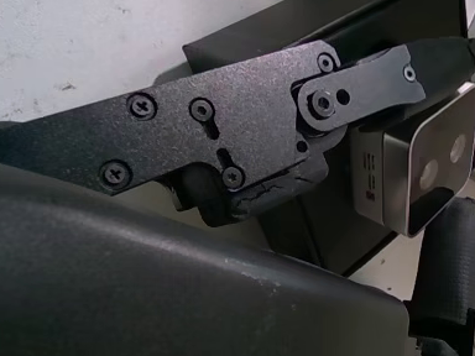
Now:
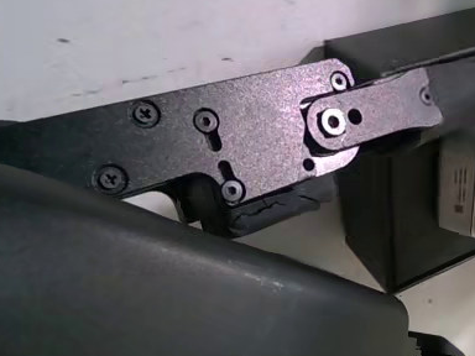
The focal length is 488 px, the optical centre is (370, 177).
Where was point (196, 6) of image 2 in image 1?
[9, 37]
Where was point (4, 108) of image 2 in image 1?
out of view
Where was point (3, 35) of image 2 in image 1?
out of view
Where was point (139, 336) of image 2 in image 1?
on the gripper
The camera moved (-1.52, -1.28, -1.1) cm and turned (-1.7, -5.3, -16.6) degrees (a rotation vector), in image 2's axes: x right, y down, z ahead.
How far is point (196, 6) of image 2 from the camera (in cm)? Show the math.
Match in image 1: (9, 37)
Lens distortion: too large to triangulate
Depth ≈ 13.8 cm
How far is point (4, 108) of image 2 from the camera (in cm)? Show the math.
Match in image 1: out of view, so can't triangulate
Depth ≈ 12.4 cm
